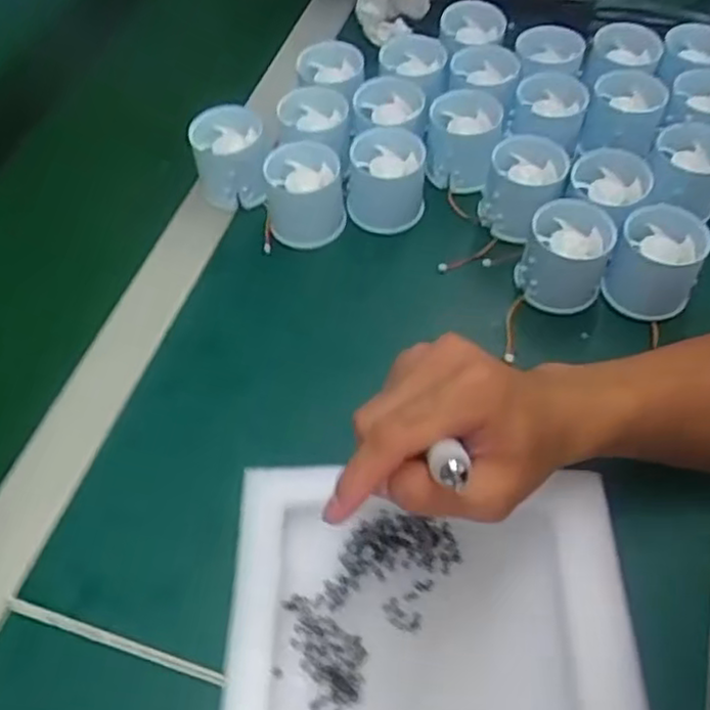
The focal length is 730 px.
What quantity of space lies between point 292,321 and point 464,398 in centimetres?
21.2

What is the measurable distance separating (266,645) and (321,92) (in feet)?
1.215

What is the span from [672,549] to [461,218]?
257 mm

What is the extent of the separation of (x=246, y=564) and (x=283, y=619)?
34 mm

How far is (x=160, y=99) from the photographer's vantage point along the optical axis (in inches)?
46.13

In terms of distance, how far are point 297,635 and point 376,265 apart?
0.254m

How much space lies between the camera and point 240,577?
0.371 m

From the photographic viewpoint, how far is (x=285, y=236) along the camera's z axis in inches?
19.89

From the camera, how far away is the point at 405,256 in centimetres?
50.9

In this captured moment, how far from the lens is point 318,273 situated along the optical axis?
502 mm

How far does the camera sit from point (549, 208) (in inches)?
17.98

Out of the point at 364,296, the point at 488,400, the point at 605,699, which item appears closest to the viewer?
the point at 488,400

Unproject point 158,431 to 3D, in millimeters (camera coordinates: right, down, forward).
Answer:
(-117, 45, 433)

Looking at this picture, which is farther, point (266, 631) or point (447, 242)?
point (447, 242)

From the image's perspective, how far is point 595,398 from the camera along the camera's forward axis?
0.345 metres

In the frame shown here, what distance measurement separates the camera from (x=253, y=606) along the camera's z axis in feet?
1.191

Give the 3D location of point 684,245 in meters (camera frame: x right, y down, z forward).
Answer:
(0.203, -0.068, 0.449)

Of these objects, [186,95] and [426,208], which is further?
[186,95]

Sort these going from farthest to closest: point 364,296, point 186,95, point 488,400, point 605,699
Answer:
point 186,95 → point 364,296 → point 605,699 → point 488,400

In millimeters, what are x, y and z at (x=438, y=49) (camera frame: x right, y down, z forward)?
(63, -231, 553)

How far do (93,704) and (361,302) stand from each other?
0.281 m

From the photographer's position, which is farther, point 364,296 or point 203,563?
point 364,296

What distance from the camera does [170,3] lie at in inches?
38.65
